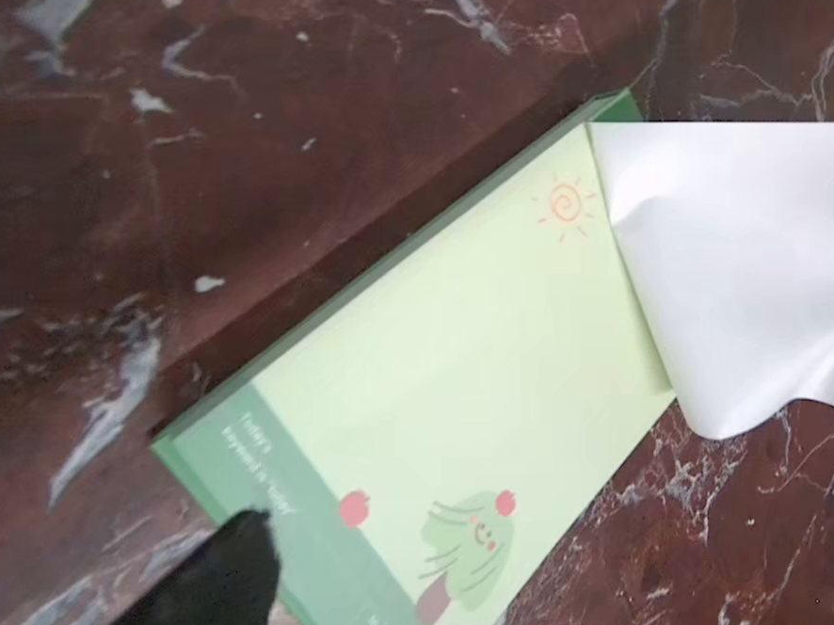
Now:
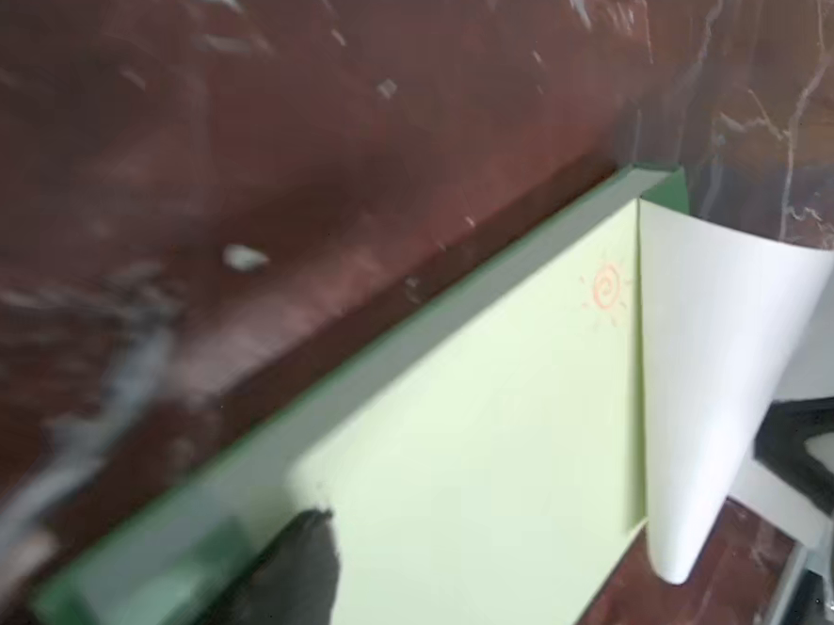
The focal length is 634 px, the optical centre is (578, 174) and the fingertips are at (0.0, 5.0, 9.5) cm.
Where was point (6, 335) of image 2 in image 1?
[49, 349]
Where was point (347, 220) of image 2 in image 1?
[290, 245]
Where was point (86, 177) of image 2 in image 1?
[83, 244]
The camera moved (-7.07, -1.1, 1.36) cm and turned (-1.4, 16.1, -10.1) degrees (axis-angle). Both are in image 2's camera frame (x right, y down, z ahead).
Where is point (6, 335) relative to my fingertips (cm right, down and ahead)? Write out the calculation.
Match in image 1: (49, 349)
Lens distortion: small
With the camera's turn undone = (49, 349) rotated by (1.4, -16.1, 10.1) degrees = (-389, 245)
Disparity in x = -389 - 6 = -395 px
Pixels from centre = -389 - 578 = -967 px
Depth = (focal length * move right - pixels from centre * move ahead) / disparity = (634 * (-7.07) - (-967) * 1.36) / (-395) = (-4482.38 - (-1315.12)) / (-395) = -3167.26 / (-395) = 8.0 cm
Right of the camera ~ -7.3 cm
Down from the camera ~ 1.9 cm
From the fingertips = (right, down, depth) - fingertips = (-7.3, 1.9, 8.0) - (0.0, 5.0, 9.5) = (-7.3, -3.1, -1.5) cm
Between the fingers? no
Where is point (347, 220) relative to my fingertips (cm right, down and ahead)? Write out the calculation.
Match in image 1: (290, 245)
Lens distortion: small
With the camera's turn undone = (290, 245) rotated by (1.4, -16.1, 10.1) degrees = (29, 162)
Disparity in x = 29 - 347 = -318 px
Pixels from centre = 29 - 578 = -549 px
Depth = (focal length * move right - pixels from centre * move ahead) / disparity = (634 * (-7.07) - (-549) * 1.36) / (-318) = (-4482.38 - (-746.64)) / (-318) = -3735.74 / (-318) = 11.7 cm
Right of the camera = (x - centre x) * depth / focal length = (347 - 578) * 11.7 / 634 = -4.3 cm
Down from the camera = (y - centre y) * depth / focal length = (220 - 174) * 11.7 / 634 = 0.8 cm
From the fingertips = (right, down, depth) - fingertips = (-4.3, 0.8, 11.7) - (0.0, 5.0, 9.5) = (-4.3, -4.2, 2.2) cm
Between the fingers? no
